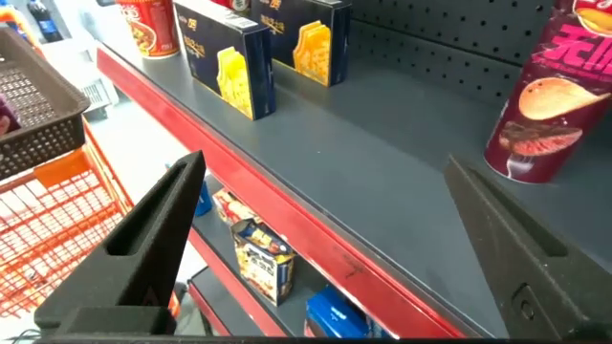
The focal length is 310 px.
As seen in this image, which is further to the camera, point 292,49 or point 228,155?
point 292,49

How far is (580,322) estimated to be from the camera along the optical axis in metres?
0.064

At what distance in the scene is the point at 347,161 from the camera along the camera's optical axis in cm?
34.2

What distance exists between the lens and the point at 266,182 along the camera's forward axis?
32.9cm

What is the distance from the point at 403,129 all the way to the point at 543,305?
1.066ft

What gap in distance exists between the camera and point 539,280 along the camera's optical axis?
0.074m

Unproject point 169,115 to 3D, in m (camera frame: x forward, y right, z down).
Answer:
(0.445, -0.193, -0.076)

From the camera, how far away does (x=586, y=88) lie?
230 mm

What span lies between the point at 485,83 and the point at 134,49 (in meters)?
0.574

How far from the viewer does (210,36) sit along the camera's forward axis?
0.381m

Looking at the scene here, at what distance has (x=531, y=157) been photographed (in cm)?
28.0

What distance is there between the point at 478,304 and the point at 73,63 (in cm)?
208.9

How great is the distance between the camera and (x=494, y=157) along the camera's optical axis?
1.013 ft

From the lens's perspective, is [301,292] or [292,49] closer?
[292,49]

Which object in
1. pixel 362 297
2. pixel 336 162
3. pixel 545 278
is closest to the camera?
pixel 545 278

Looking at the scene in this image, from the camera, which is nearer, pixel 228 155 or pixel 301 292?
pixel 228 155

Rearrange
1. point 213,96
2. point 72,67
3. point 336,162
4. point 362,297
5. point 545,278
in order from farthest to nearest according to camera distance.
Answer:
point 72,67, point 213,96, point 336,162, point 362,297, point 545,278

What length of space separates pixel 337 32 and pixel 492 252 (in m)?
0.387

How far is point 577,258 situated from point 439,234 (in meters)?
0.210

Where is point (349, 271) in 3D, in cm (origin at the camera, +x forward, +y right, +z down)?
(27.4, 3.8, 9.0)

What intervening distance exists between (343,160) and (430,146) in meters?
0.103

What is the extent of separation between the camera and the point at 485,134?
1.223 feet

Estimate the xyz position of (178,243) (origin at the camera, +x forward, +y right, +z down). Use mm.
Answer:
(97, -39, 23)
